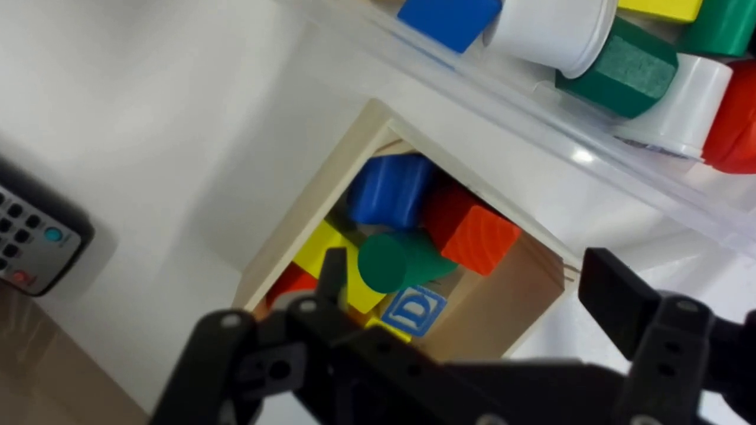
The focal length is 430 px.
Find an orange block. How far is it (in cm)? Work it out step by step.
Pixel: (481, 241)
Opposite edges: (425, 200), (502, 258)
Apparent size = sqrt((502 - 425)^2 + (258 - 200)^2) = 96 px
Real size: about 4.5 cm
Distance = focal length * real size / apparent size = 430 * 4.5 / 96 = 20.2 cm
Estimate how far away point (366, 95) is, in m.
0.227
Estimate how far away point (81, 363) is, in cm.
25.1
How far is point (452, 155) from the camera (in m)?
0.245
